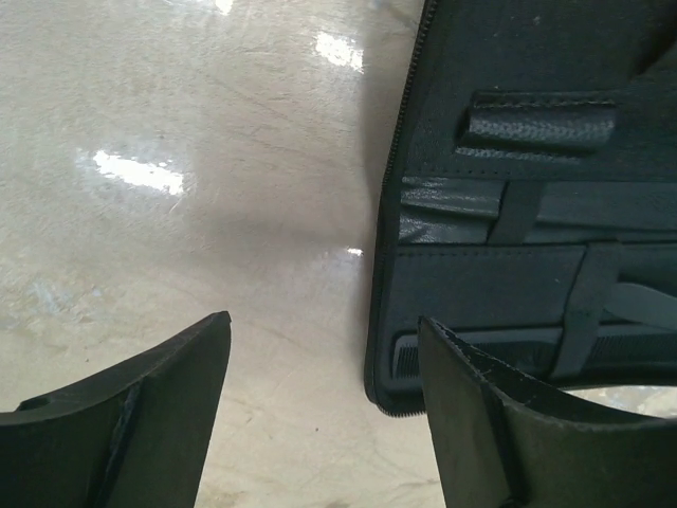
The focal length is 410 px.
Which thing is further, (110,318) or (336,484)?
(336,484)

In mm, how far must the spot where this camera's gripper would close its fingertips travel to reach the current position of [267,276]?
43

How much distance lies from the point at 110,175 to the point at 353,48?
3.96 inches

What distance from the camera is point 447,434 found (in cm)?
10.8

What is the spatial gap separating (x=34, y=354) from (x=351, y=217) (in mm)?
150

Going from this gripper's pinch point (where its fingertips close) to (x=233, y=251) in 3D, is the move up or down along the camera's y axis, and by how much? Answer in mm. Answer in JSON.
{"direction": "up", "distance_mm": 27}

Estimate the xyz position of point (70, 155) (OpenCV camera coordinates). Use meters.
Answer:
(-0.099, -0.037, 0.147)

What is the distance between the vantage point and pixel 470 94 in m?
0.136

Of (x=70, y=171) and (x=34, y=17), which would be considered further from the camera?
(x=70, y=171)

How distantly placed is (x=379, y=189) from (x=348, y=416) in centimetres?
12.4

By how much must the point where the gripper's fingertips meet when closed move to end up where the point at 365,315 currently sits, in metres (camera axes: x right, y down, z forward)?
(0.018, 0.003, 0.047)

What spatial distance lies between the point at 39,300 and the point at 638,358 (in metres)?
0.294

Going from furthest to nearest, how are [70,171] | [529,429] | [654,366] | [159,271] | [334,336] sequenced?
[654,366] > [334,336] > [159,271] > [70,171] > [529,429]

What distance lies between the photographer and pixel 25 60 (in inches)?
5.24

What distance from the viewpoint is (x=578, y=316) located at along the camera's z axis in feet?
0.674

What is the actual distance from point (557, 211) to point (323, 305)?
0.111 m

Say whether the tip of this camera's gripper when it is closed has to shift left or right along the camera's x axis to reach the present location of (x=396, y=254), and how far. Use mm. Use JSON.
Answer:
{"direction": "right", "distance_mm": 30}

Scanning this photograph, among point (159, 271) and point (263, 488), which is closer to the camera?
point (159, 271)

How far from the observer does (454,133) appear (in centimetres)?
14.6

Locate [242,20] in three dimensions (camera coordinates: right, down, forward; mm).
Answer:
(-35, -80, 138)

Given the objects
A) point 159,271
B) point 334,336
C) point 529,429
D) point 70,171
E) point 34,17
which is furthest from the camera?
point 334,336

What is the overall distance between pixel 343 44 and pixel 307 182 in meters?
0.052

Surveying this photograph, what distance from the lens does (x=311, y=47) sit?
14.5cm

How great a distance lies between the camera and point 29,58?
0.133 meters

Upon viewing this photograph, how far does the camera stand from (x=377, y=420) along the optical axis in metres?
0.226

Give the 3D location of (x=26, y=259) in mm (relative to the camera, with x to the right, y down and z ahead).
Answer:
(-125, 1, 160)

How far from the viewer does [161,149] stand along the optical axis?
0.151 m
